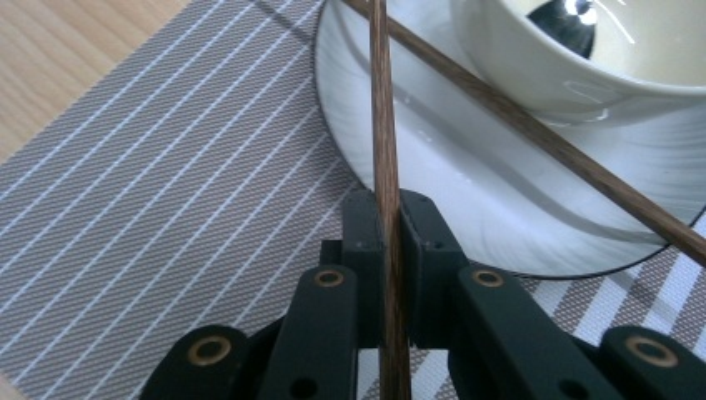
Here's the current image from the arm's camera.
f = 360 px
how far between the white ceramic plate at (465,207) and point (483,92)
4.8 centimetres
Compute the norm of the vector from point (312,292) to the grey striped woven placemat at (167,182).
12.5 centimetres
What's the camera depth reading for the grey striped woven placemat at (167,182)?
16.3 centimetres
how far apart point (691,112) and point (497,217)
10.0 centimetres
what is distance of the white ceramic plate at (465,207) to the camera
15.8 centimetres
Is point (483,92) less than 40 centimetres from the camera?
yes
